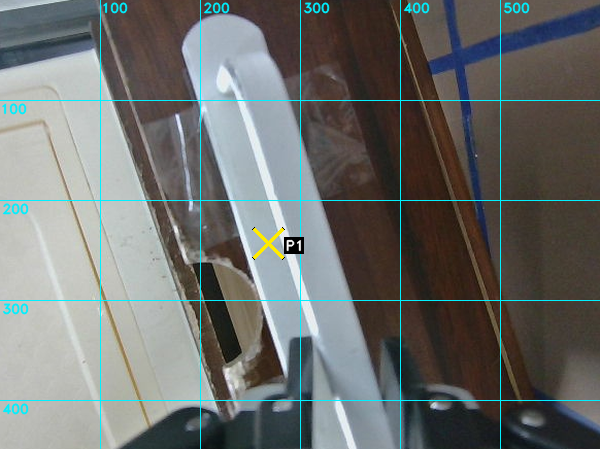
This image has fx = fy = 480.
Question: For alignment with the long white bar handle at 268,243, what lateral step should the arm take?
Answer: 1.1 in left

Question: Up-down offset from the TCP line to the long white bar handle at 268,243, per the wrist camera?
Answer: 1.4 in up

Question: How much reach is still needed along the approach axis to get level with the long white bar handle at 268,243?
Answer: roughly 0.7 in

